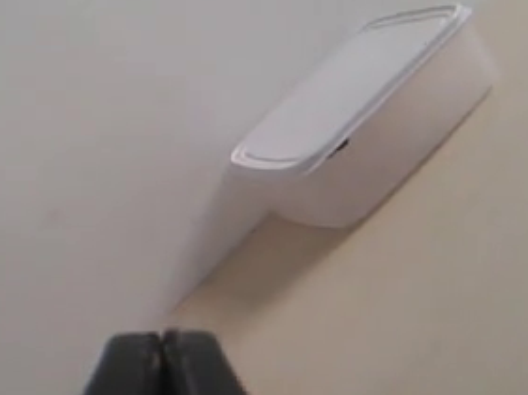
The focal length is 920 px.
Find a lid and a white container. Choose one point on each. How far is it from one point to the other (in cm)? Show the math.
Lid: at (374, 63), depth ≈ 68.1 cm
White container: at (367, 119), depth ≈ 62.5 cm
Gap across the image ≈ 4.7 cm
Depth gap = 68.1 - 62.5 = 5.6 cm
Straight-line distance = sqrt(gap across the image^2 + depth gap^2) = sqrt(4.7^2 + 5.6^2) = 7.3 cm
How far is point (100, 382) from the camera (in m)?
0.099
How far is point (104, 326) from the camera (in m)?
0.716
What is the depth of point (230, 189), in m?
0.742
